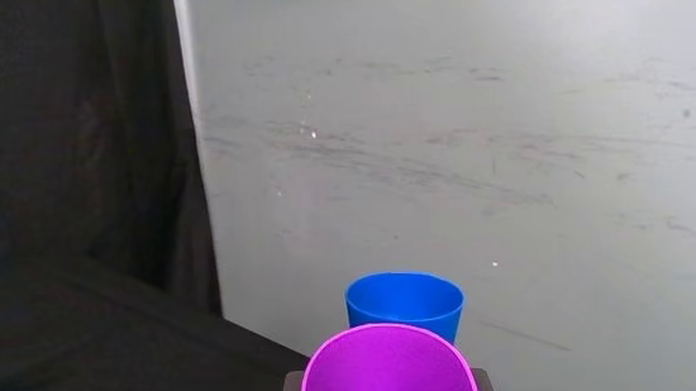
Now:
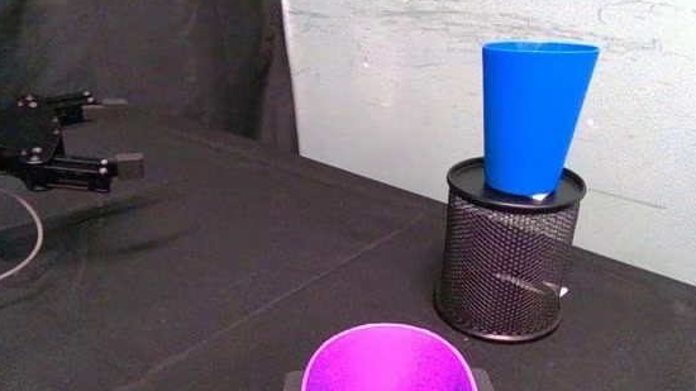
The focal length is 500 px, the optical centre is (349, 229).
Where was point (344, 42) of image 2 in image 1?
[258, 171]
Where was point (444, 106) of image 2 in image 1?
[357, 240]
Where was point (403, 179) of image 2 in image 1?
[321, 307]
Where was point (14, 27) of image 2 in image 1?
out of view
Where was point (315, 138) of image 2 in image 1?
[232, 262]
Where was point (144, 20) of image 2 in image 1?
[43, 157]
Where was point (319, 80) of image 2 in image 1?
[234, 205]
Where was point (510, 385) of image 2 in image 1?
out of view
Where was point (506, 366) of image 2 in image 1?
out of view
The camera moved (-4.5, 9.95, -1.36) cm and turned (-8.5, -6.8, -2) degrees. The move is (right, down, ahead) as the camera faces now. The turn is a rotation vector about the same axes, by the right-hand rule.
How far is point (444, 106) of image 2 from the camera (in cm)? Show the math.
Match in image 1: (357, 240)
Lens distortion: small
Without the rotation = (357, 240) rotated by (8.5, 6.8, 2) degrees = (418, 167)
Disparity in y = 167 - 106 = 61 px
Pixels from centre = 167 - 229 = -62 px
Depth = (focal length × move down - pixels from centre × move ahead) / disparity = (500 × 9.95 - (-62) × (-1.36)) / 61 = (4975 - 84.32) / 61 = 4890.68 / 61 = 80.2 cm
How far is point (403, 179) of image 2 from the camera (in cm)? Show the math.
Match in image 1: (321, 307)
Lens distortion: small
Without the rotation = (321, 307) rotated by (8.5, 6.8, 2) degrees = (379, 232)
Disparity in y = 232 - 179 = 53 px
Pixels from centre = 232 - 229 = 3 px
Depth = (focal length × move down - pixels from centre × move ahead) / disparity = (500 × 9.95 - 3 × (-1.36)) / 53 = (4975 - (-4.08)) / 53 = 4979.08 / 53 = 93.9 cm
